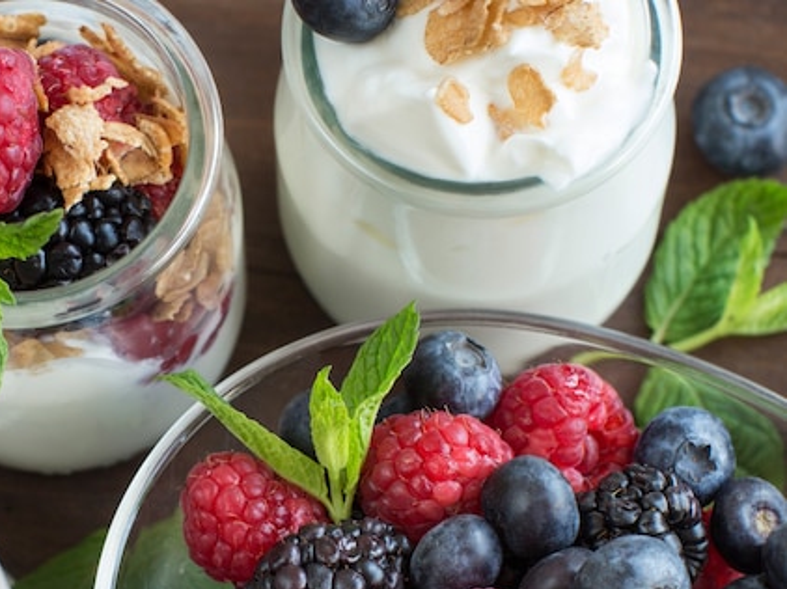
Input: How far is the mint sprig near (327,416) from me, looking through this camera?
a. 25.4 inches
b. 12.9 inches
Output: b
